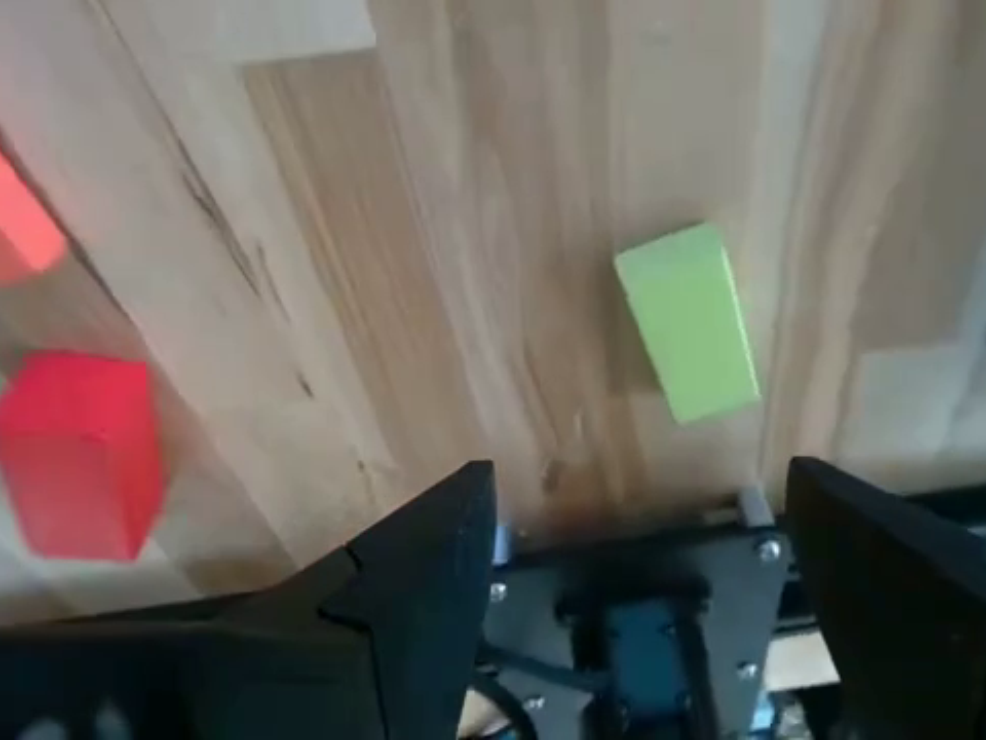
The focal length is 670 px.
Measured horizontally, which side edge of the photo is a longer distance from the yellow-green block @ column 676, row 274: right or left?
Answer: left
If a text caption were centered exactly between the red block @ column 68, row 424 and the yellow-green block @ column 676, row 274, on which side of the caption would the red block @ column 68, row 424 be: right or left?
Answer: left
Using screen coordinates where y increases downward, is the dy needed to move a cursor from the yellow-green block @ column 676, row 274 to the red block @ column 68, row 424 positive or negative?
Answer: positive
